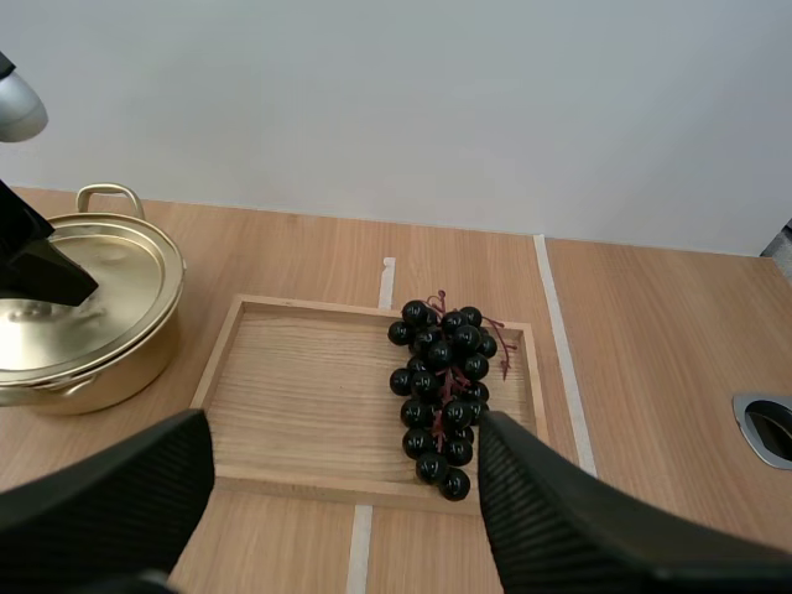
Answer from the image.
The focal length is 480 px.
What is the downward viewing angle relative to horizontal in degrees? About 47°.
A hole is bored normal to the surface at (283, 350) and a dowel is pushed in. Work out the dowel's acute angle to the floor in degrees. About 90°.
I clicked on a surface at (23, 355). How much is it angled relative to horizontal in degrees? About 6°.
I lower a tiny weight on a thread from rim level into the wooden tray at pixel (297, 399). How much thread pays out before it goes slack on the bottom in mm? About 15 millimeters.
